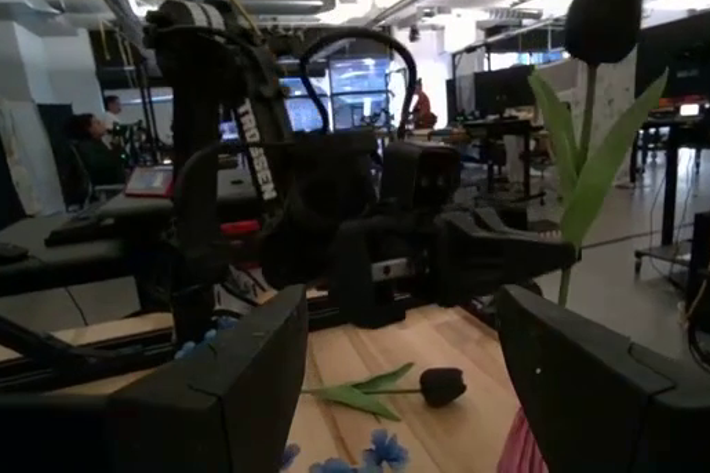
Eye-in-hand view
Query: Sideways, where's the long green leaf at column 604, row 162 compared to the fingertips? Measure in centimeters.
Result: Approximately 10.9 cm to the right.
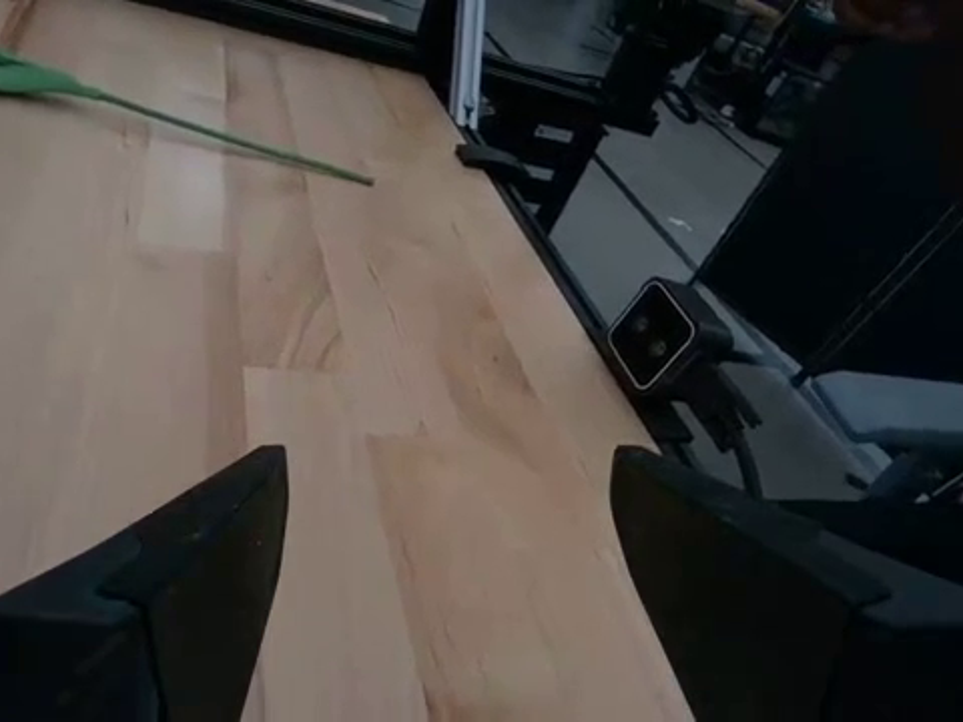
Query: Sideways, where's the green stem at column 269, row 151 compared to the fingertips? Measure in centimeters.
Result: Approximately 9.2 cm to the left.
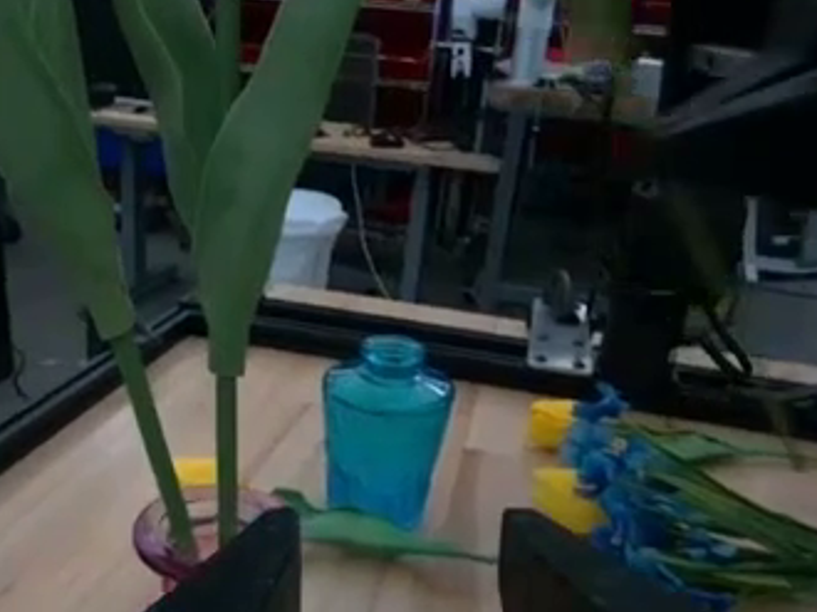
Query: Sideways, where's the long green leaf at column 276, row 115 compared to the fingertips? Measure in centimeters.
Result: Approximately 2.2 cm to the left.
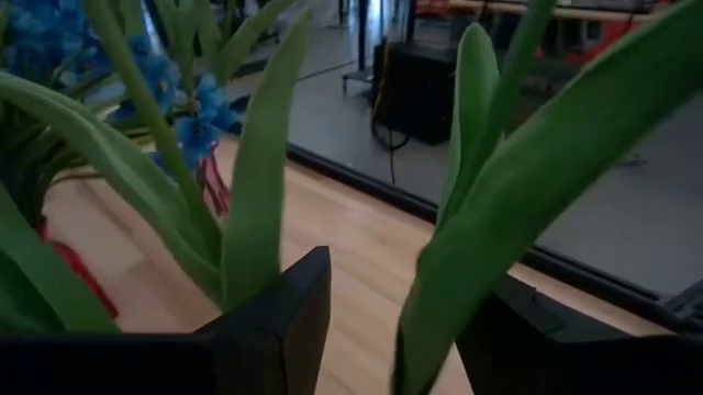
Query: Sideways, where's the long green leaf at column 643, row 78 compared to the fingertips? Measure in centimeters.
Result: Approximately 3.5 cm to the right.
